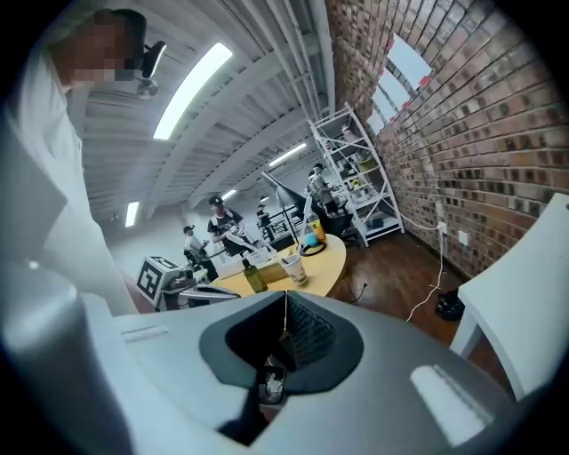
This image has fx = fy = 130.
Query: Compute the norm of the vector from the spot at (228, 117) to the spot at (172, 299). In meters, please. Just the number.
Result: 3.04
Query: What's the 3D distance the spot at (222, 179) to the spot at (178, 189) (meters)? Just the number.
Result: 1.51
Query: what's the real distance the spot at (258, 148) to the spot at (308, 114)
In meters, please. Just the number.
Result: 1.50
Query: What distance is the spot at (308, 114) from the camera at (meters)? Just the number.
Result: 2.41
